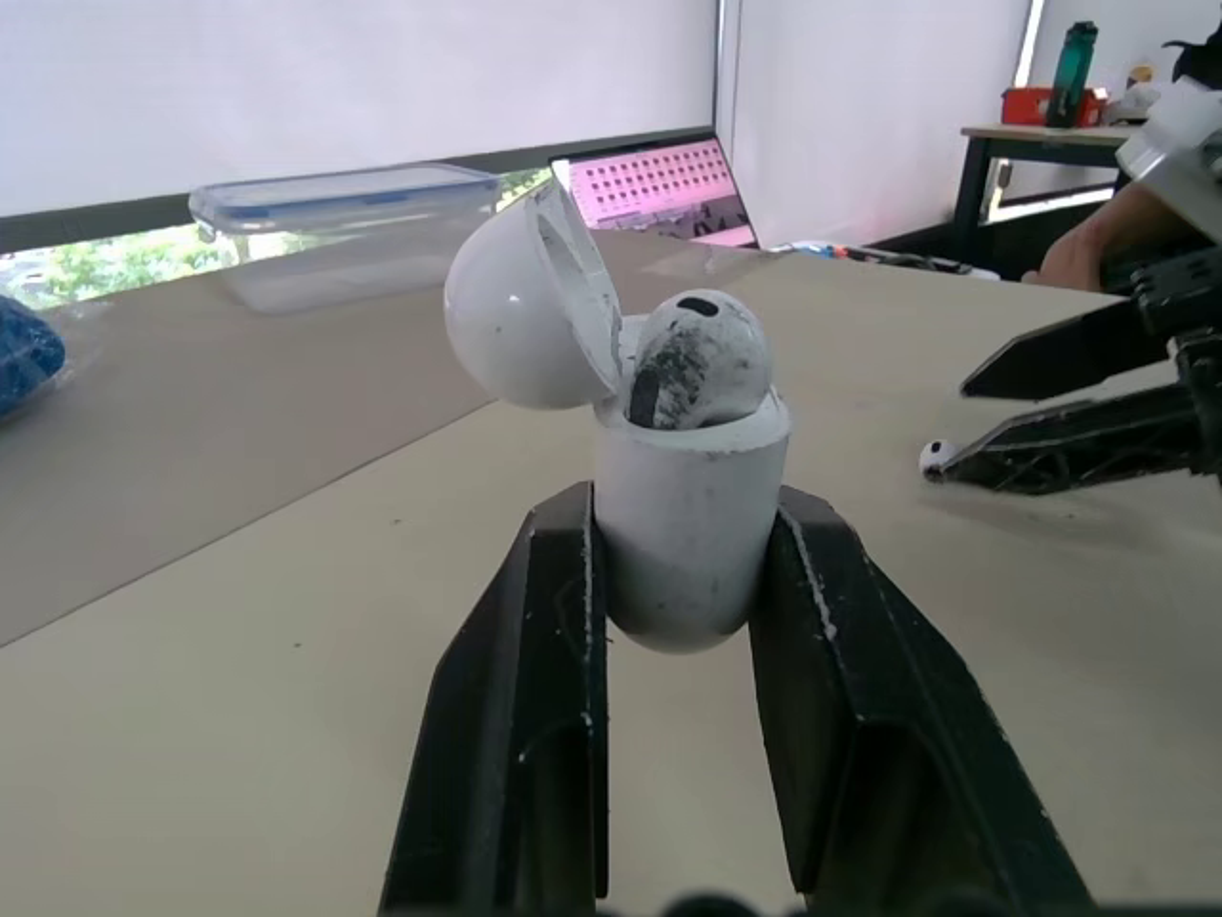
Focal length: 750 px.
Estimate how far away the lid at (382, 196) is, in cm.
51.0
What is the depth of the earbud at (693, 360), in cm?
7.6
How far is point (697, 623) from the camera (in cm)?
8.1
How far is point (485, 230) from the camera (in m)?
0.071
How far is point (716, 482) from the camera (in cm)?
7.1
